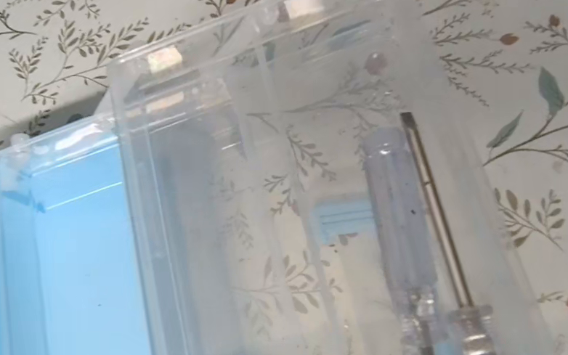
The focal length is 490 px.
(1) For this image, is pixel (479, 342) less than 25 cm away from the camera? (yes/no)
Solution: Yes
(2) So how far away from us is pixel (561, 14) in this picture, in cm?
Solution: The z-distance from the camera to pixel (561, 14) is 31.1 cm.
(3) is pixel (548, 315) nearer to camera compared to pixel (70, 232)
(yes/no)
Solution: Yes
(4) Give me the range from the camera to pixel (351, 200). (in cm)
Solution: Relative to the camera, pixel (351, 200) sits at a depth of 30.1 cm.
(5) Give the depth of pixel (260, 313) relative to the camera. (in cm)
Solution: The camera sees pixel (260, 313) at a depth of 29.2 cm.
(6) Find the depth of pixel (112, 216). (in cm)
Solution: In this image, the depth of pixel (112, 216) is roughly 32.5 cm.
